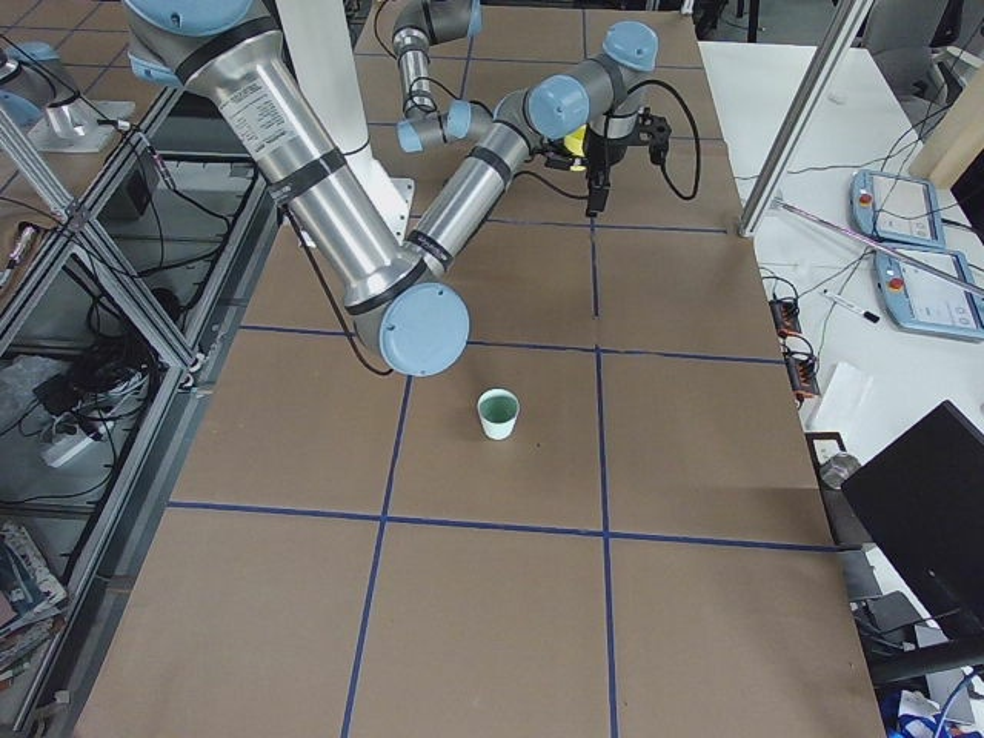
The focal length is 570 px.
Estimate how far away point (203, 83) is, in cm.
56.6
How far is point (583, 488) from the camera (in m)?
1.059
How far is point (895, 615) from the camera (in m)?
1.016
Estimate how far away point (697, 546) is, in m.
0.994
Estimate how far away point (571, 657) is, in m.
0.895
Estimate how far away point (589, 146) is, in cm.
93.4
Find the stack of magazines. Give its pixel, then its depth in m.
(33, 597), 1.522 m
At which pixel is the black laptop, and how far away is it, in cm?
(923, 494), 82.3 cm
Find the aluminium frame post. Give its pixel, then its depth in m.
(844, 26), 1.016 m
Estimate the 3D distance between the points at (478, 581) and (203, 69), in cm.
81.5
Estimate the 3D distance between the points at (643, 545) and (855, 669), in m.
0.357
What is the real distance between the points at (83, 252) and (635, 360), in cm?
151.7
